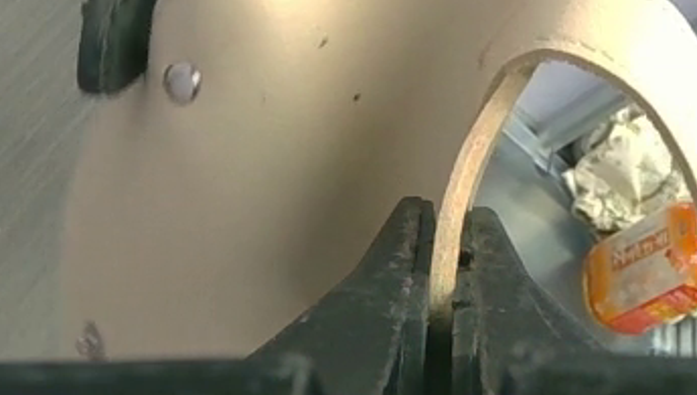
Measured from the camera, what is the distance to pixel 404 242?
117 mm

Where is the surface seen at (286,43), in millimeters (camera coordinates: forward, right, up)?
(154, -10, 27)

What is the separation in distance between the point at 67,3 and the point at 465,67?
61.6 centimetres

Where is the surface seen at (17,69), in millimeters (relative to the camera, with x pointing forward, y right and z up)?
(639, -230, 91)

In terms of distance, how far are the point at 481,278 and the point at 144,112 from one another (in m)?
0.09

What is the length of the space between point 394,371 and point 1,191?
563mm

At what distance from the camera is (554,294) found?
0.91 m

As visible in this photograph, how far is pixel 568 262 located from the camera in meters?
0.95

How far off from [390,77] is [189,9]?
39 millimetres

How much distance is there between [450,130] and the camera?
0.14 meters

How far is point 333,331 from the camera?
8.9 cm

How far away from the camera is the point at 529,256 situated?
2.990ft

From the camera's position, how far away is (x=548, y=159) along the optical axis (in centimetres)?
101.2

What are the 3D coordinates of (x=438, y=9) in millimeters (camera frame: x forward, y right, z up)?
(141, 15, 31)

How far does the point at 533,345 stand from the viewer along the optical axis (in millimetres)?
82

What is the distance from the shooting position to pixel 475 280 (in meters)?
0.10
